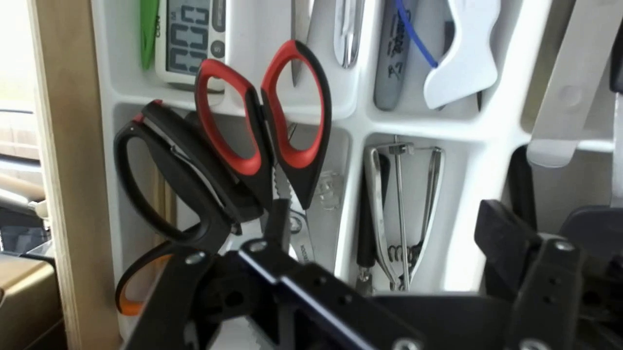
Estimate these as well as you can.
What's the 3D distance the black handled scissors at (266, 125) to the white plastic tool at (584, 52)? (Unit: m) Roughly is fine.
0.20 m

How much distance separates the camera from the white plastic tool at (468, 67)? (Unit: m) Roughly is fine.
It's 0.23 m away.

